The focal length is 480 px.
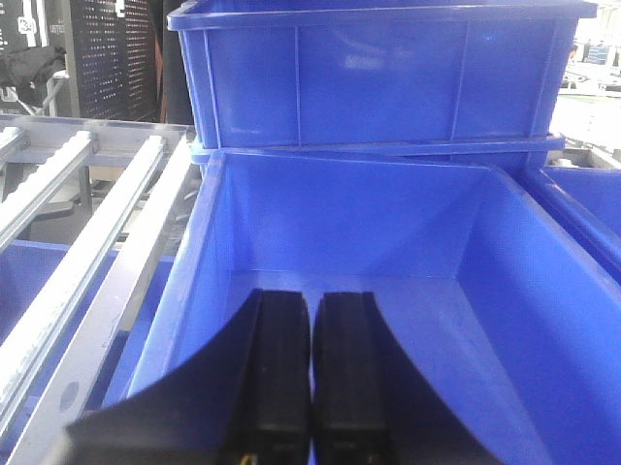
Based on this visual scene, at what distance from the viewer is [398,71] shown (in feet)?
1.74

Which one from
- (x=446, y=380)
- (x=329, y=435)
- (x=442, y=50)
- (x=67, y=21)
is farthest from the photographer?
(x=67, y=21)

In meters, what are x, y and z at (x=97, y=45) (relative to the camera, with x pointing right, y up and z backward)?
(-0.766, 0.633, -1.843)

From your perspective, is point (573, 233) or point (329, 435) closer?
point (329, 435)

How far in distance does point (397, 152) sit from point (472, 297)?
0.20m

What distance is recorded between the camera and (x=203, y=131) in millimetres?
557

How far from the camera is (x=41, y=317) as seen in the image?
0.51 metres

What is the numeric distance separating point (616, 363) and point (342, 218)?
30.8cm

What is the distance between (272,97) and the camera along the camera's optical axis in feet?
1.77

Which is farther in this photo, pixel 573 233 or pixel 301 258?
pixel 301 258

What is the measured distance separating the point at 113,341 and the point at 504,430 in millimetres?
366

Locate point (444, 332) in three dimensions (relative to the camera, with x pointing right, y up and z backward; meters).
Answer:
(0.164, -0.137, -0.541)

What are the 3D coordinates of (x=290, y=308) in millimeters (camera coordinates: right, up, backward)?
(-2, -22, -106)

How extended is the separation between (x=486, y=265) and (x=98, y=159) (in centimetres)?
74.6

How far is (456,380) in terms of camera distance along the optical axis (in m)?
0.48

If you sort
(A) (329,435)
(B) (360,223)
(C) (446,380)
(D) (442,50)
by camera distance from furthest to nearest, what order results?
(B) (360,223), (D) (442,50), (C) (446,380), (A) (329,435)

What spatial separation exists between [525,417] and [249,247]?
13.38 inches

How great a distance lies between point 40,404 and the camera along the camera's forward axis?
380mm

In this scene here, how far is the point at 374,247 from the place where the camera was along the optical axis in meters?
0.60

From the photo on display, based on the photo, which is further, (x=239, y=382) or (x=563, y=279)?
(x=563, y=279)

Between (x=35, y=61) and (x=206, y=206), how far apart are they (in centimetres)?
212.1

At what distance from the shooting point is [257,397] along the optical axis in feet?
0.26

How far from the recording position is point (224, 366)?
0.08 m
